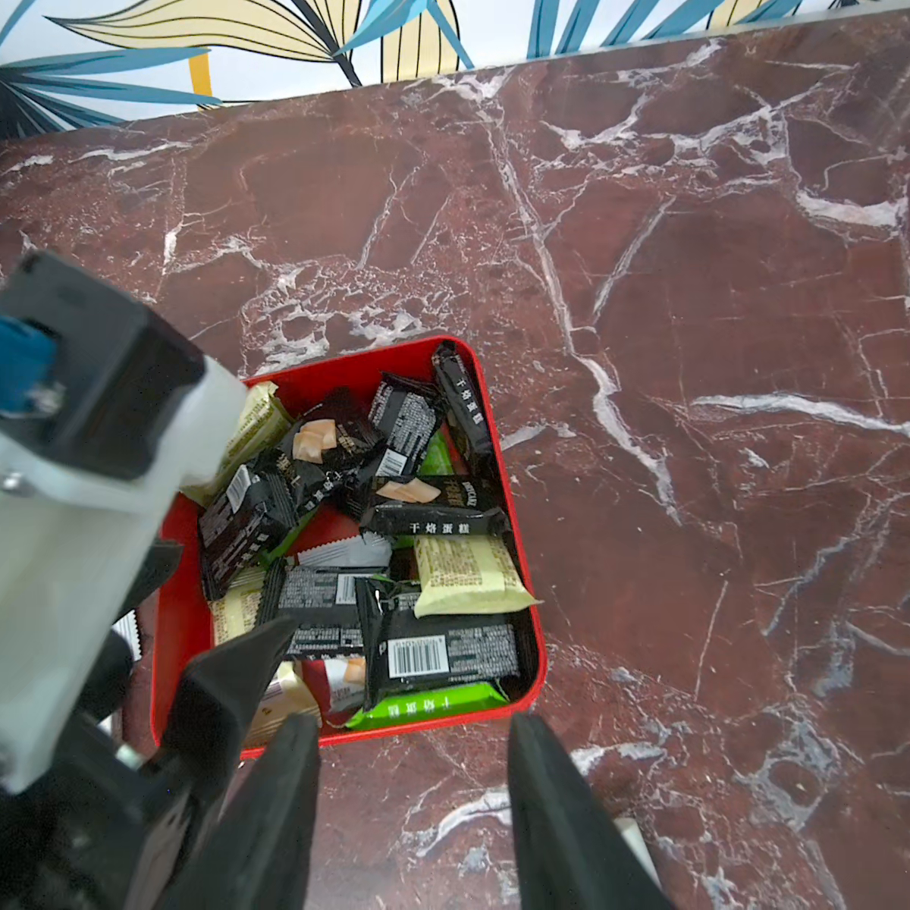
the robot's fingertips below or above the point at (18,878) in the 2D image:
above
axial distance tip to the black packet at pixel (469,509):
148 millimeters
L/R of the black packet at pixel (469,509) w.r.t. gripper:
right
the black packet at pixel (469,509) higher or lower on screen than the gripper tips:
higher
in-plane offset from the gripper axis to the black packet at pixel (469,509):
right: 28 millimeters, then down: 49 millimeters
